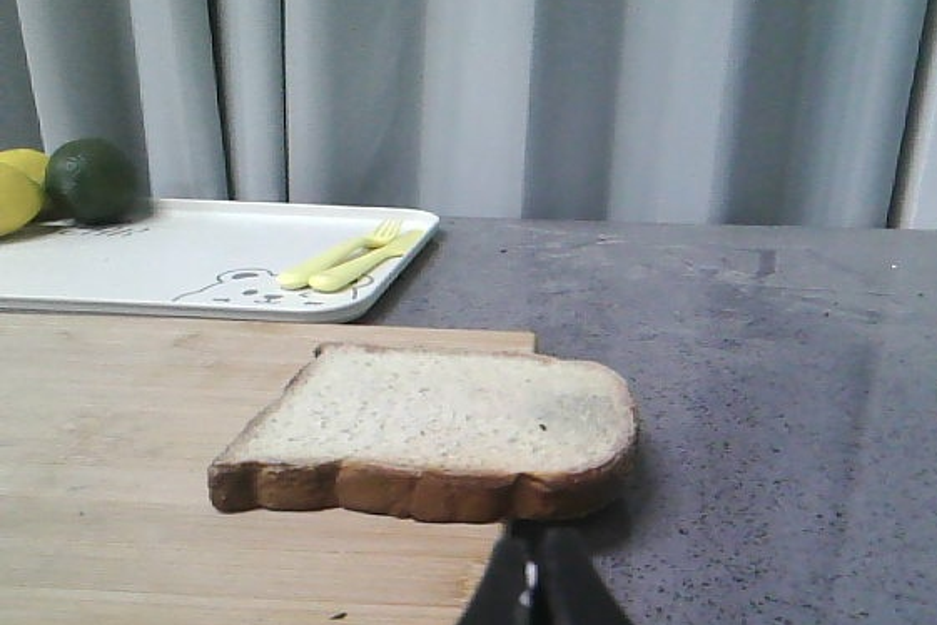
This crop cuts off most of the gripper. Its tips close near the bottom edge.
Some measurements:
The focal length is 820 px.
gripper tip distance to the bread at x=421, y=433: 180 mm
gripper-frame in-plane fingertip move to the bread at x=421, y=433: 42 mm left and 52 mm down
